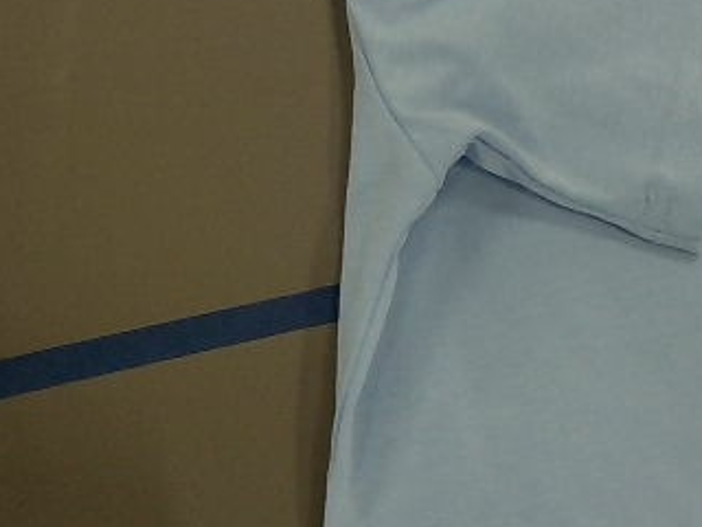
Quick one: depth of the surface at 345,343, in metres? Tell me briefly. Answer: 0.275 m, roughly.
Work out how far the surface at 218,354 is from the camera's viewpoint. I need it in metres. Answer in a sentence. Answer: Its depth is about 0.276 m.
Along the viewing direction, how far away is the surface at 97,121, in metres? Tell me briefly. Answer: Approximately 0.287 m.
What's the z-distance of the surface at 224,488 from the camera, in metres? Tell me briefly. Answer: Approximately 0.268 m.
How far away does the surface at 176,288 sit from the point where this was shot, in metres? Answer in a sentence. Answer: That's 0.279 m.
